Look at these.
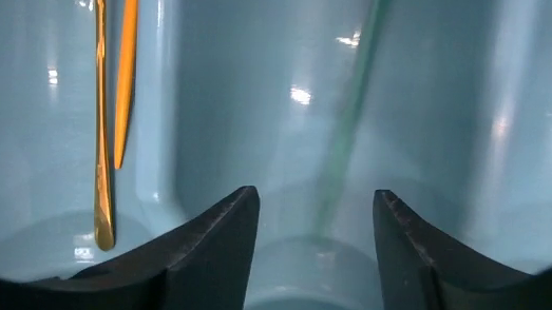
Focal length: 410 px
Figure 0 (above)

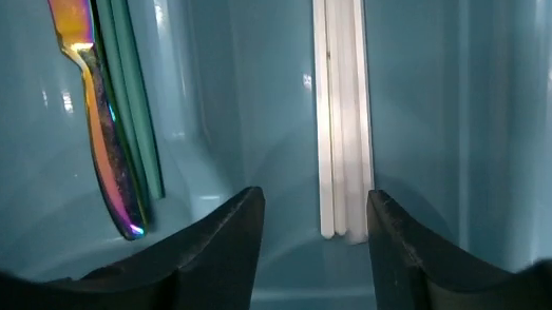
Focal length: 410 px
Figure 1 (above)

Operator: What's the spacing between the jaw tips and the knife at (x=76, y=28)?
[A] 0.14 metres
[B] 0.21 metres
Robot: [A] 0.14 metres
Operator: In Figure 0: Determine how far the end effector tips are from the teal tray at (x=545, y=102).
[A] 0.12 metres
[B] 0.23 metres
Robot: [A] 0.12 metres
